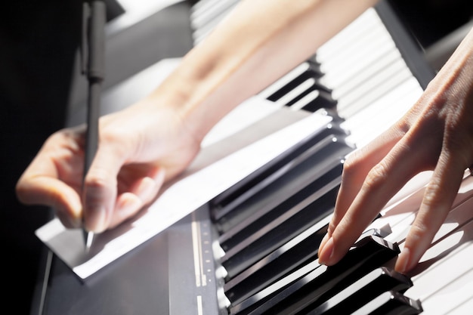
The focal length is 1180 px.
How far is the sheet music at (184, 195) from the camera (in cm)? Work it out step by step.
Edge pixels: (61, 260), (305, 111)
Physical span ≈ 16.8 cm
Span in the image = sqrt((305 - 61)^2 + (260 - 111)^2) = 286 px
Depth = focal length * physical span / span in the image = 1180 * 16.8 / 286 = 69.3 cm
